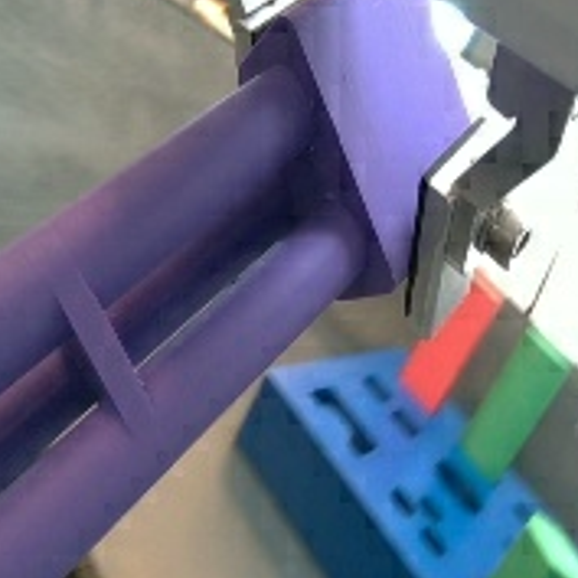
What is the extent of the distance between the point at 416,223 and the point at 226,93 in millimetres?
487

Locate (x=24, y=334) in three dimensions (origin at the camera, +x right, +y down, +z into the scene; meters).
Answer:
(-0.042, 0.006, 0.084)

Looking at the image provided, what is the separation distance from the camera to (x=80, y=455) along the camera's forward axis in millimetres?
88

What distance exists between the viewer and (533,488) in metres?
0.477

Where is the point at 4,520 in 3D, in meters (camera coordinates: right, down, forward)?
(-0.045, 0.028, 0.083)

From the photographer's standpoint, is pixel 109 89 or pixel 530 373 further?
pixel 109 89

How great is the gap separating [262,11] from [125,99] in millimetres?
351

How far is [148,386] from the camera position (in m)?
0.094

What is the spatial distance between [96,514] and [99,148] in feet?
1.245

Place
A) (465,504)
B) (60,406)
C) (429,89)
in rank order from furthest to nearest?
(465,504) → (429,89) → (60,406)

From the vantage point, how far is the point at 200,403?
0.098 meters

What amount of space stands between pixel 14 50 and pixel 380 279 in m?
0.362

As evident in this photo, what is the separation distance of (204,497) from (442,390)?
0.238m

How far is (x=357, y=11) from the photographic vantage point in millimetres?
116

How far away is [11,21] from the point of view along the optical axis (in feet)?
1.264

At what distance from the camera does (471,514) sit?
1.206 ft

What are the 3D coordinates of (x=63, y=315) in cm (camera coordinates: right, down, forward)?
(-3.7, 0.3, 8.7)

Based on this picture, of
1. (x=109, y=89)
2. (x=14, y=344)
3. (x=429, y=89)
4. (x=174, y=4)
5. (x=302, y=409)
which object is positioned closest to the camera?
(x=14, y=344)

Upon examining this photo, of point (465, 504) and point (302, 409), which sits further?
point (465, 504)

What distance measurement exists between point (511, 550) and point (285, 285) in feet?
0.825

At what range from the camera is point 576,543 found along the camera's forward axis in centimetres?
45.2

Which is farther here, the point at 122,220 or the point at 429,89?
the point at 429,89

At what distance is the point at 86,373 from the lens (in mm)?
99
